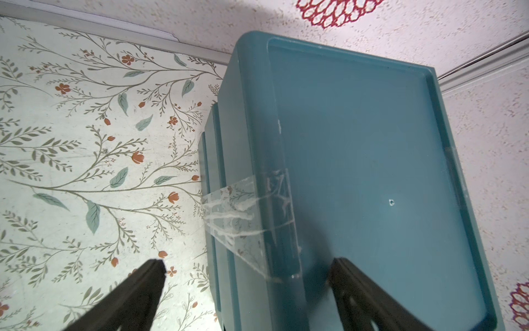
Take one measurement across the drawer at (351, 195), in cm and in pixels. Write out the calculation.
Actual size ≈ 13.9 cm
Opposite edges: (351, 51), (351, 304)
Size in the image = 304 - 51 = 253 px
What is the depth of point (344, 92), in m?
0.12
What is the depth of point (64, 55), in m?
0.26
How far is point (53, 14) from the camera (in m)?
0.26
